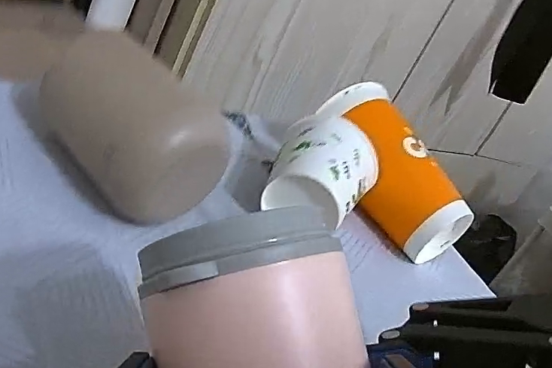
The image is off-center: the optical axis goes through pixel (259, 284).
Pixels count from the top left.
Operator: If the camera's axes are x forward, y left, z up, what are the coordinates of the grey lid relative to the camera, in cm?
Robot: (14.2, 0.2, -0.1)
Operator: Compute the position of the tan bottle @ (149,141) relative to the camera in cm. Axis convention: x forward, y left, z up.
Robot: (27.7, 5.7, 4.7)
